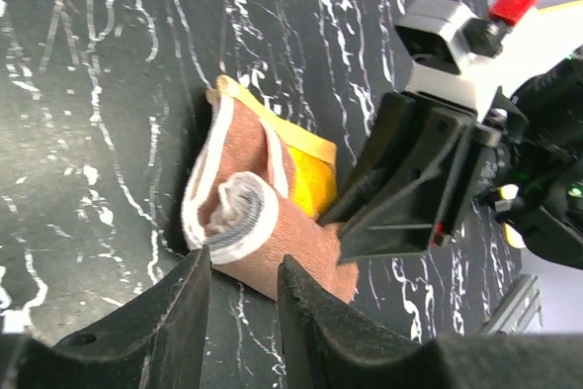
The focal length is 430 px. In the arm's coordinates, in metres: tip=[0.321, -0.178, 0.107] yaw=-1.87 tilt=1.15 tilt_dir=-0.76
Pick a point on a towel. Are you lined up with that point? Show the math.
Towel: at (256, 173)
Going straight down, the gripper lands at: (115, 255)
Gap right in the picture ≈ 0.080 m
Gap up in the picture ≈ 0.048 m
Picture right, in the arm's axes = (cos(yaw), sin(yaw)) = (cos(-1.87), sin(-1.87)) = (-0.295, -0.956)
Picture up, in the arm's axes = (-sin(yaw), cos(yaw)) = (0.956, -0.295)
Move = gap right * picture right + gap up * picture up = 0.080 * (-0.295, -0.956) + 0.048 * (0.956, -0.295) = (0.022, -0.091) m
New position = tip + move = (0.321, -0.178) + (0.022, -0.091) = (0.343, -0.269) m
Length of the move = sqrt(0.022^2 + (-0.091)^2) = 0.094 m
Lined up (within 0.02 m)? 0.094 >= 0.02, so no
